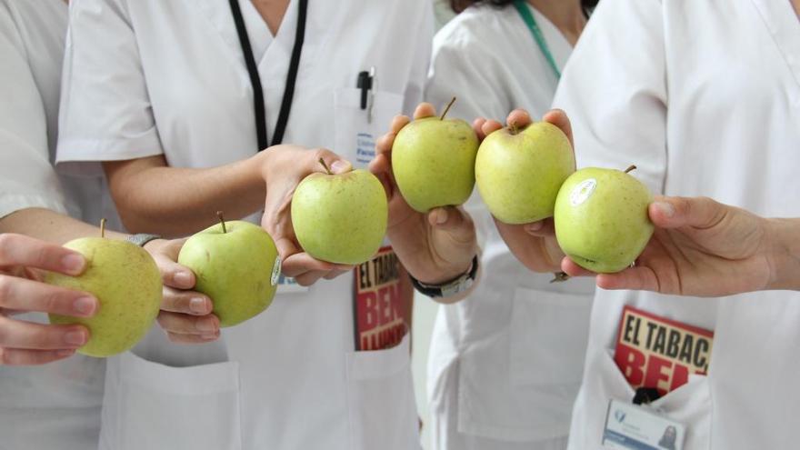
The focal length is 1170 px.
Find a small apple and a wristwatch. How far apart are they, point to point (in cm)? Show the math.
Small apple: at (114, 294), depth ≈ 75.5 cm
Wristwatch: at (448, 285), depth ≈ 99.8 cm
Gap in the image plane ≈ 22.7 cm
Depth gap = 99.8 - 75.5 = 24.3 cm
Distance = sqrt(gap in the image plane^2 + depth gap^2) = sqrt(22.7^2 + 24.3^2) = 33.3 cm
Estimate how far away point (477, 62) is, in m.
1.107
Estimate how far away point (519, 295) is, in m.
1.115
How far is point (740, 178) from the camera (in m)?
0.895
